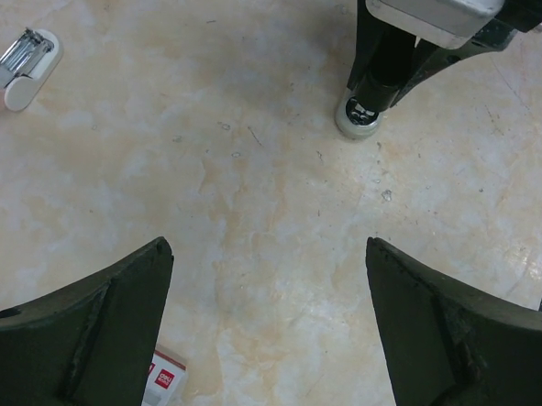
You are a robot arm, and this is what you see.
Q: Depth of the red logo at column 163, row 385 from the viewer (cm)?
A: I'd say 24.0 cm.
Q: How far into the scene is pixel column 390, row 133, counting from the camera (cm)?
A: The camera is 30.9 cm from pixel column 390, row 133.
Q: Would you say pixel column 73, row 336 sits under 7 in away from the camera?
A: yes
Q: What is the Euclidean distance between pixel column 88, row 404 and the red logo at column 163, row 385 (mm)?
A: approx 178 mm
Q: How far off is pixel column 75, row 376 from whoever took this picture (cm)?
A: Pixel column 75, row 376 sits about 7.7 cm away.
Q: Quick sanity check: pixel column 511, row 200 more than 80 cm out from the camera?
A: no
